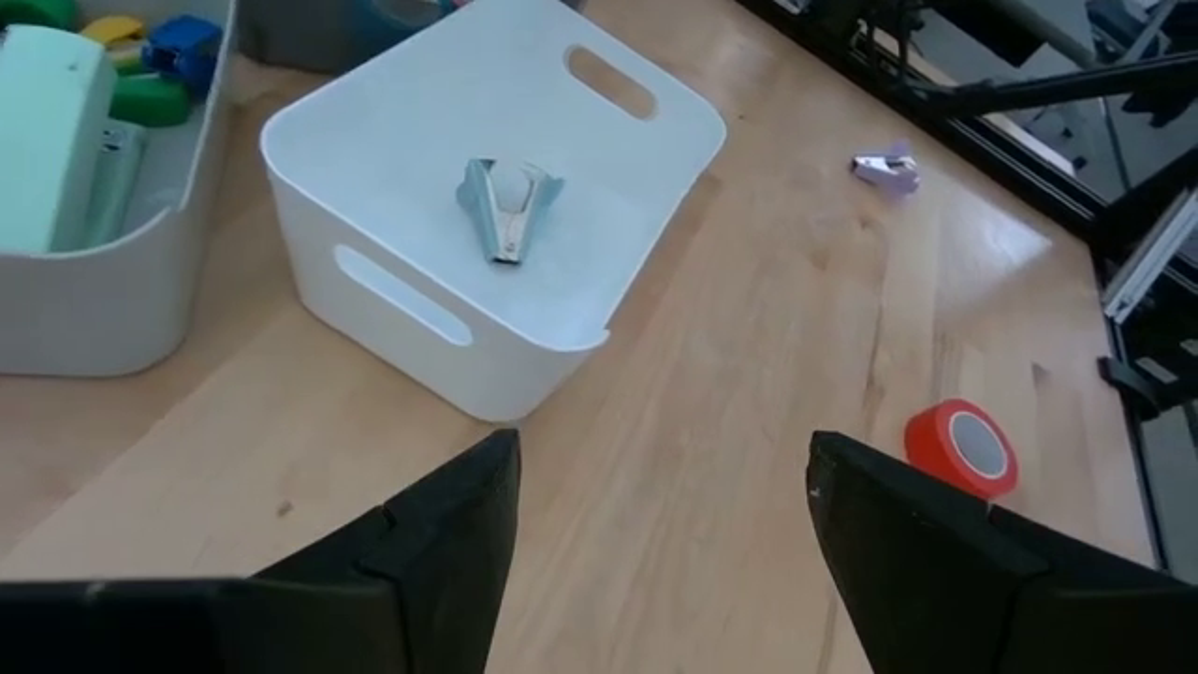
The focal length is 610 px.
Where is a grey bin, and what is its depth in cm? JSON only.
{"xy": [94, 302], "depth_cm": 17.8}
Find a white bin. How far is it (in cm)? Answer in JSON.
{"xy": [489, 328], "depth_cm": 20.3}
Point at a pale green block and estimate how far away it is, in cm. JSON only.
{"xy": [57, 66], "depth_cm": 21.4}
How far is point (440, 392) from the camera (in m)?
0.259
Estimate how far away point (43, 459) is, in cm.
19.9
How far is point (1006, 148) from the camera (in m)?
0.628
